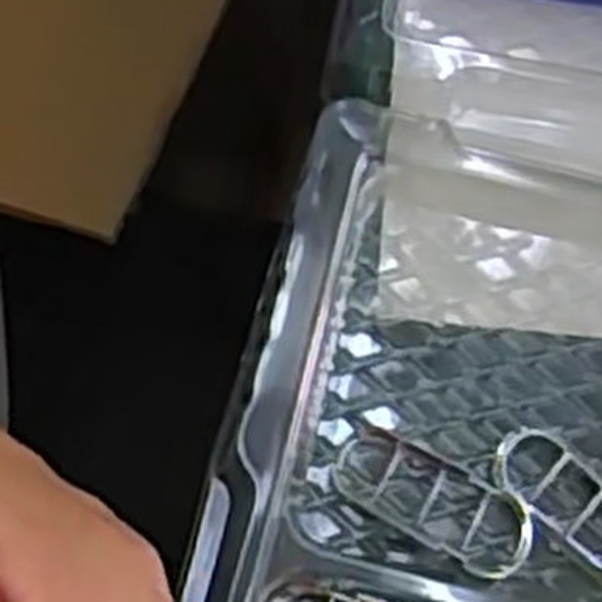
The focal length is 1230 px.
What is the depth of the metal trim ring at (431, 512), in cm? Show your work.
Endpoints: (338, 448), (527, 557)
Physical size ≈ 5.6 cm
Size in the image = sqrt((527 - 338)^2 + (557 - 448)^2) = 218 px
Distance = focal length * physical size / size in the image = 1230 * 5.6 / 218 = 31.6 cm
